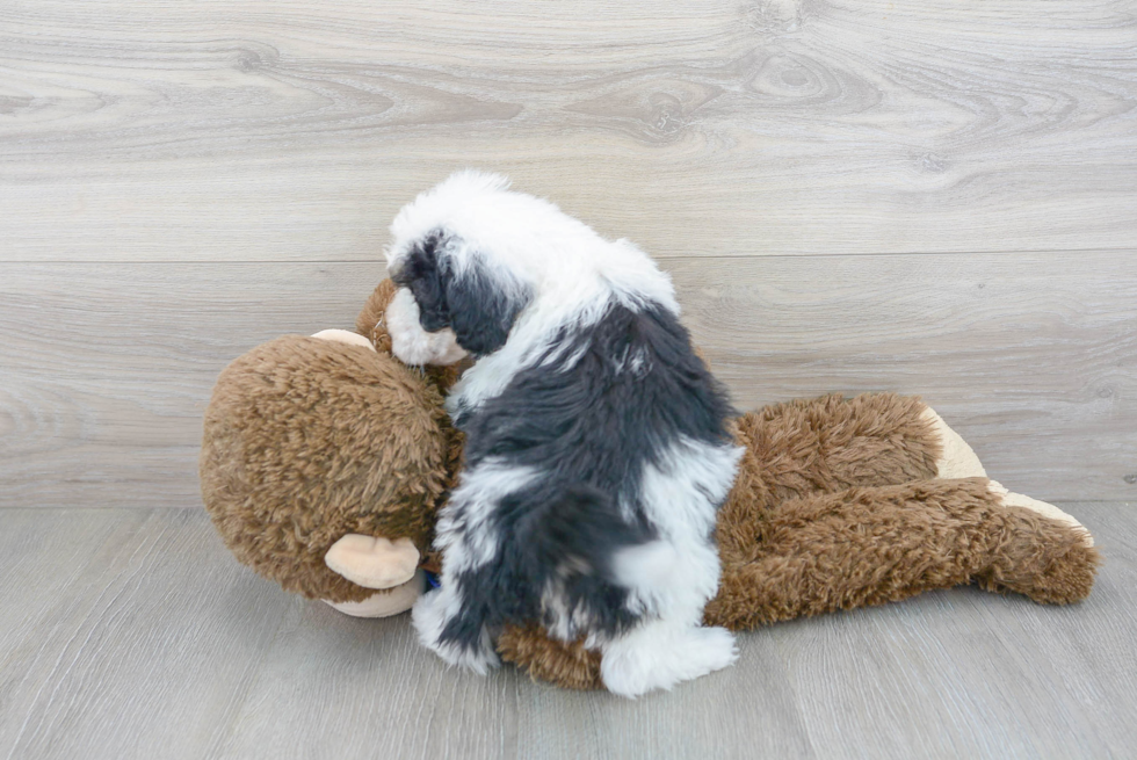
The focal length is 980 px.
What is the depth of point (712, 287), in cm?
81.2
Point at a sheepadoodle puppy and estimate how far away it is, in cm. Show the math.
Location: (563, 436)
Endpoints: (484, 176), (642, 692)
Apparent span = sqrt((642 - 484)**2 + (692 - 176)**2) = 540 px
Actual span ~ 33.5 cm
Depth = focal length * actual span / apparent span = 980 * 33.5 / 540 = 60.8 cm
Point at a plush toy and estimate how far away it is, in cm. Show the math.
Location: (786, 512)
Endpoints: (201, 456), (1092, 540)
Apparent span = sqrt((1092 - 201)**2 + (540 - 456)**2) = 895 px
Actual span ~ 62.6 cm
Depth = focal length * actual span / apparent span = 980 * 62.6 / 895 = 68.5 cm
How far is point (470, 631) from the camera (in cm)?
63.6
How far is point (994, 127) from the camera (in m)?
0.782
